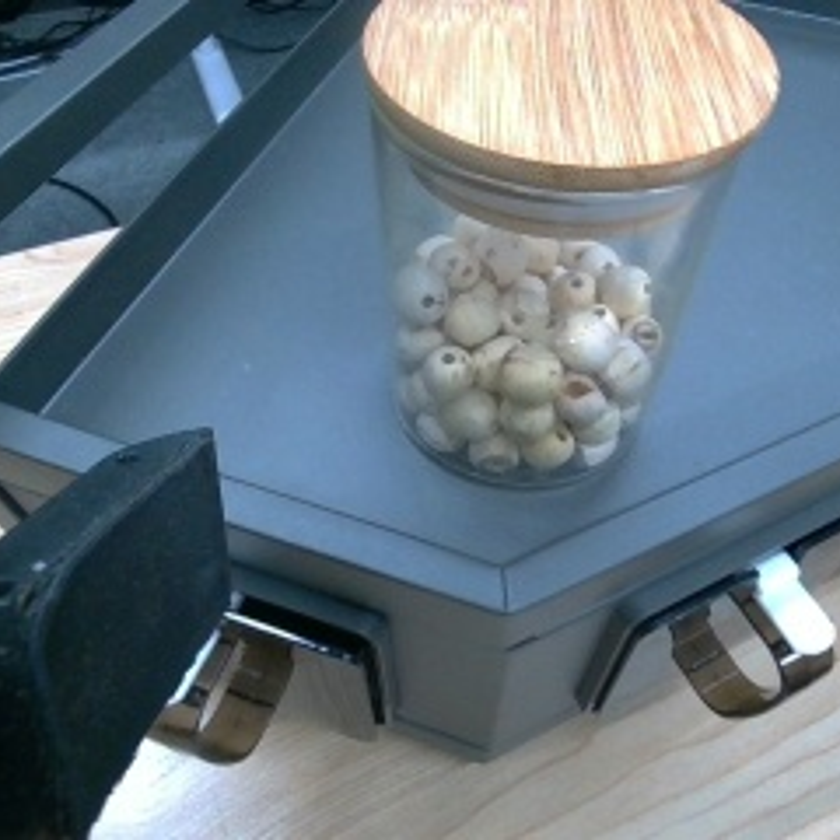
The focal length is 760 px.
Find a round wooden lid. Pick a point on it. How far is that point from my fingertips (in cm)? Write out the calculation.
Where the fingertips would meet: pixel (551, 464), depth ≈ 11.2 cm
Round wooden lid: pixel (568, 96), depth ≈ 10.2 cm
Forward = object depth - fingertip depth = 10.2 - 11.2 = -1.0 cm
Right of the fingertips ≈ 0.1 cm
Down from the fingertips ≈ -5.0 cm
Distance = √(forward² + right² + down²) = √((-1.0)² + 0.1² + (-5.0)²) = 5.1 cm
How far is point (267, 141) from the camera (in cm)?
22.0
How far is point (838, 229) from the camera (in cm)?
21.2
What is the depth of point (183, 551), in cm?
8.5
